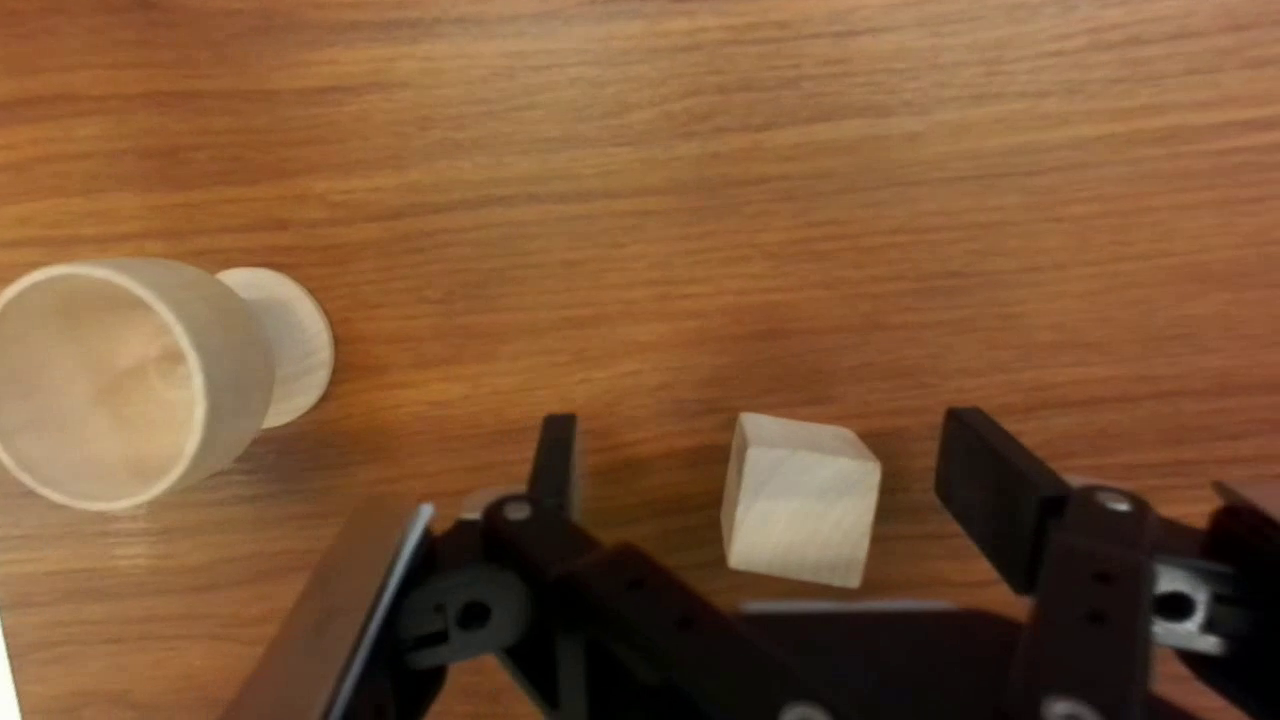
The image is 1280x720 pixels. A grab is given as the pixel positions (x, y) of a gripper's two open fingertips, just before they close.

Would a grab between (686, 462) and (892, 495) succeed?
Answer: Yes

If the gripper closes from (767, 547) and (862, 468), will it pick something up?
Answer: No

